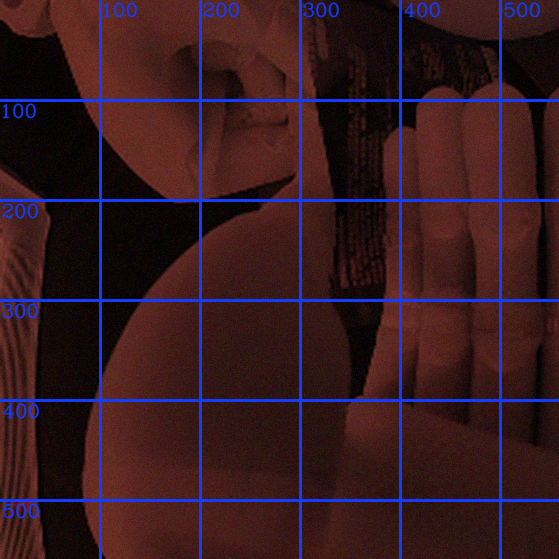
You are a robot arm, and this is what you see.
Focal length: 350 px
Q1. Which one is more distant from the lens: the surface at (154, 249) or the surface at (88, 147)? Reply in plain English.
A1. the surface at (88, 147)

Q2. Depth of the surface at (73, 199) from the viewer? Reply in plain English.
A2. Looks like 1.296 m.

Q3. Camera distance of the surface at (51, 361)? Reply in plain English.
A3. 1.124 m or so.

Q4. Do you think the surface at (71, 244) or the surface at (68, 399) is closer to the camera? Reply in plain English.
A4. The surface at (68, 399), it seems.

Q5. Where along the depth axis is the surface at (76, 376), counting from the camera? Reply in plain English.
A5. Its depth is about 1.024 m.

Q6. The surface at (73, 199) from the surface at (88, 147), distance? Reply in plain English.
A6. Close to 0.190 m.

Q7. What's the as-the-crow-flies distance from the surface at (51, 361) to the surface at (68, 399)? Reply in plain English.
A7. About 0.186 m, straight-line.

